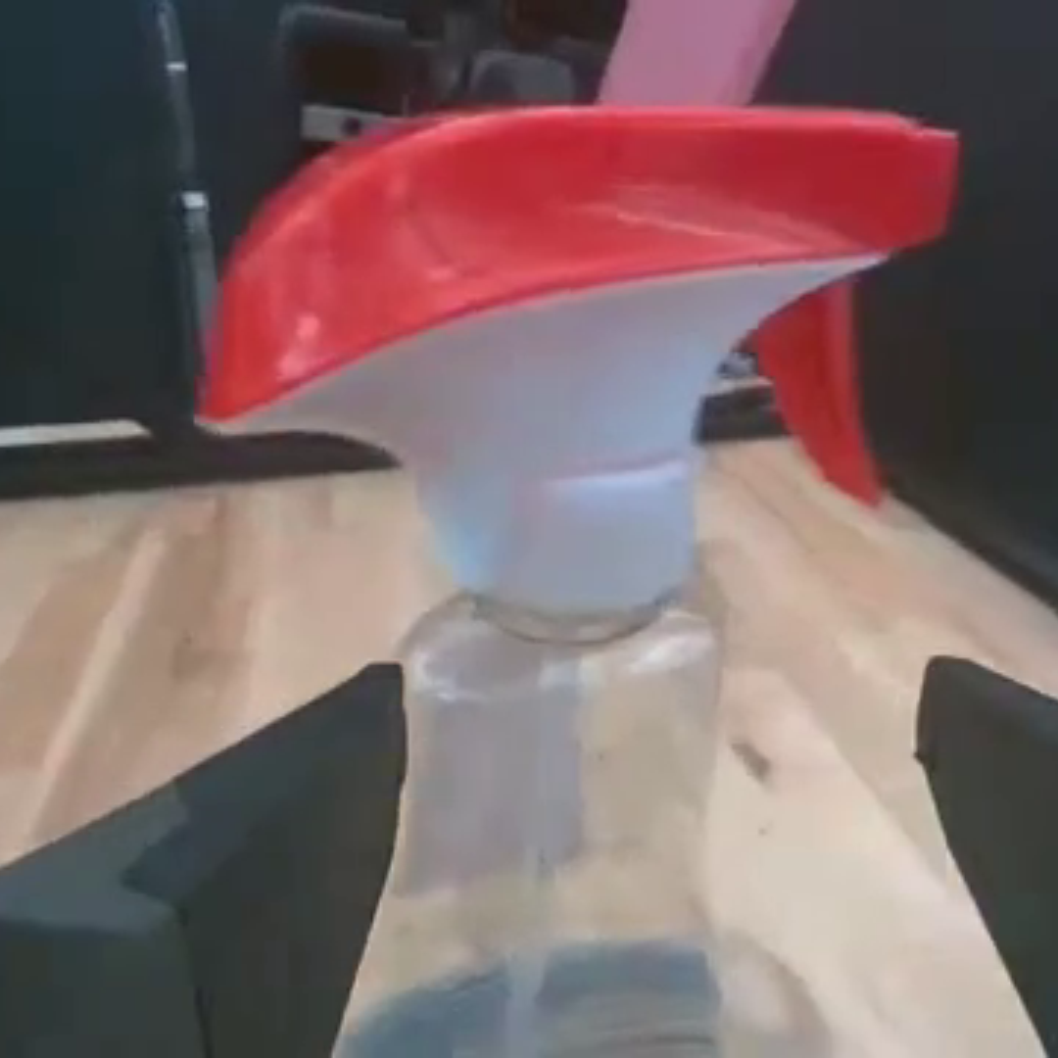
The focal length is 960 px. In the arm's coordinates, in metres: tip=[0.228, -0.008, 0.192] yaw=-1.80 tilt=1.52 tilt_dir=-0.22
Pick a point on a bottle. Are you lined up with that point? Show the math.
Bottle: pixel (556, 530)
Where the gripper would land, going straight down: below the image
Gap right in the image ≈ -0.012 m
Gap up in the image ≈ 0.022 m
Image right, in the arm's axes = (cos(yaw), sin(yaw)) = (cos(-1.80), sin(-1.80)) = (-0.227, -0.974)
Image up, in the arm's axes = (-sin(yaw), cos(yaw)) = (0.974, -0.227)
Move = gap right · image right + gap up · image up = -0.012 · (-0.227, -0.974) + 0.022 · (0.974, -0.227) = (0.024, 0.007) m
Goal = tip + move = (0.228, -0.008) + (0.024, 0.007) = (0.252, -0.001) m
Length of the move = √(0.024² + 0.007²) = 0.025 m
Lined up (within 0.02 m)? 0.025 ≥ 0.02, so no
